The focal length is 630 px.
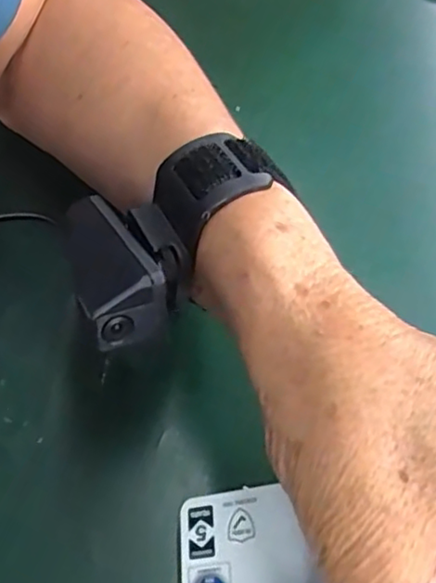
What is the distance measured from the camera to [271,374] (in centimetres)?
18.3

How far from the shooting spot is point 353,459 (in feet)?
0.541

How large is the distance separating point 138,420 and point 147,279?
9.0cm

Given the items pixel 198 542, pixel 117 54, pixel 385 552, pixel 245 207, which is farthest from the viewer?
pixel 117 54

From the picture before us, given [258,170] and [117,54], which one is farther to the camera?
[117,54]

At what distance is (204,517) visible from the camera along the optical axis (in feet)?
0.785

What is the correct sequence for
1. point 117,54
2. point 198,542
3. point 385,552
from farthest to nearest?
1. point 117,54
2. point 198,542
3. point 385,552

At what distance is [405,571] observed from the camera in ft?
0.522

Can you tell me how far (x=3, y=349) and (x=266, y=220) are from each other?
15.4 cm

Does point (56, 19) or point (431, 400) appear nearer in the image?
point (431, 400)

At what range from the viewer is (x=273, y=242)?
19.9 cm

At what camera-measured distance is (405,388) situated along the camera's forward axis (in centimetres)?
16.9

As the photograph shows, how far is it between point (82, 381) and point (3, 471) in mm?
48

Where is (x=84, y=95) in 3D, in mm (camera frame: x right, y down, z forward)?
(-61, -89, 276)

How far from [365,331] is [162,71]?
14.8 cm

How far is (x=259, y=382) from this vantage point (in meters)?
0.185

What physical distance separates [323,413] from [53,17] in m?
0.232

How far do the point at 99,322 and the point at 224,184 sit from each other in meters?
0.063

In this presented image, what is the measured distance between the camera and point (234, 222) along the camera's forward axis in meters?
0.207

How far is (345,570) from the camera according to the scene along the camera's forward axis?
16.4cm

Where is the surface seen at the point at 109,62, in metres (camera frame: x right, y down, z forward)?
(-0.049, -0.102, 0.270)

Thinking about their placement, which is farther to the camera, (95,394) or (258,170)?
(95,394)

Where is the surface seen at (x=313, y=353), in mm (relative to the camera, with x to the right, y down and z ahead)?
(26, 16, 177)
